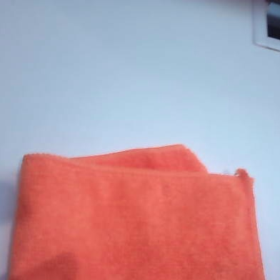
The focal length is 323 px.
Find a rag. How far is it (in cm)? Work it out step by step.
Location: (133, 246)
Endpoints: (11, 243), (259, 243)
Span in the image = 259 - 11 = 248 px
Real span ≈ 15.4 cm
Distance = focal length * real span / span in the image = 323 * 15.4 / 248 = 20.1 cm
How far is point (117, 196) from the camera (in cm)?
20.9
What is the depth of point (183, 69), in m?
0.284
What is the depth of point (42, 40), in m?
0.260
